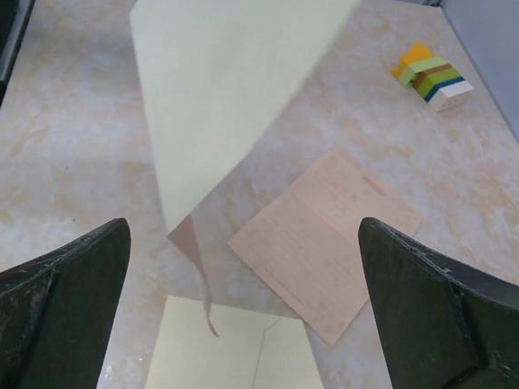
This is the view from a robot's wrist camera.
**Question:** Under 10 cm from my fingertips to the pale sheet @ (258,358)?
1) Yes
2) No
**Answer:** 2

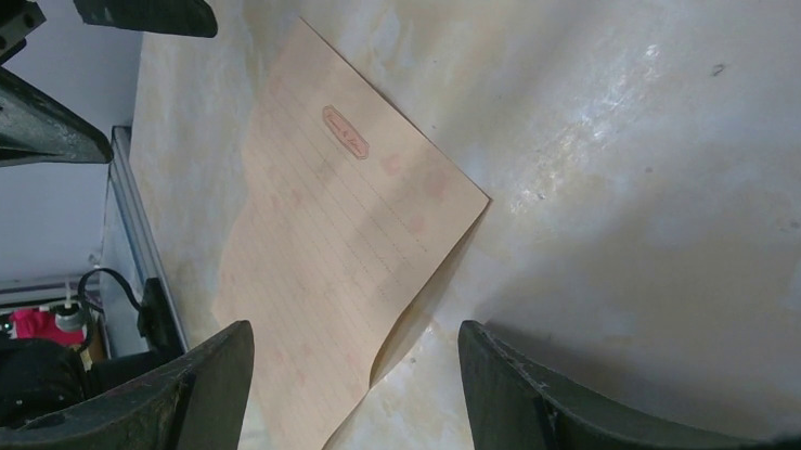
**Question:** Under 3 cm from my fingertips to the pale sheet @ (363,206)?
1) No
2) Yes
**Answer:** 1

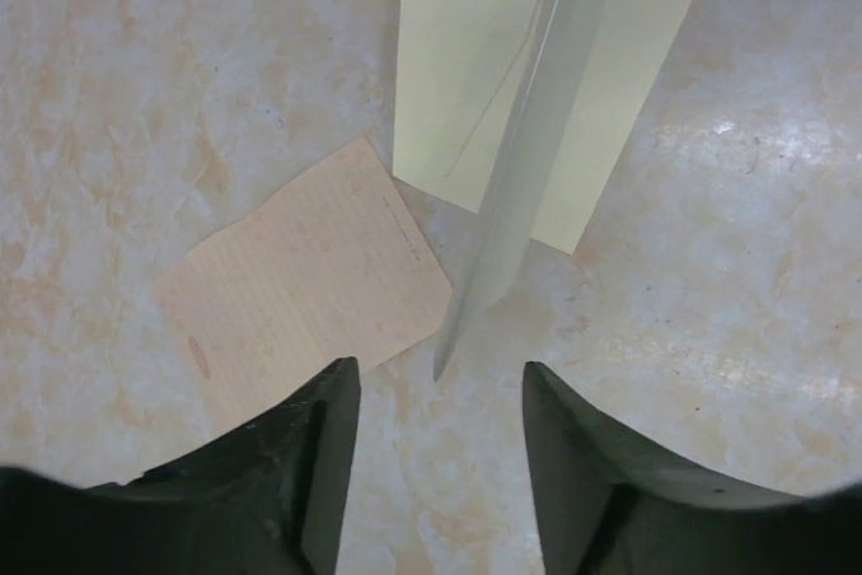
**Question:** Under 30 cm from my fingertips to the tan lined page @ (313,285)?
1) Yes
2) No
**Answer:** 1

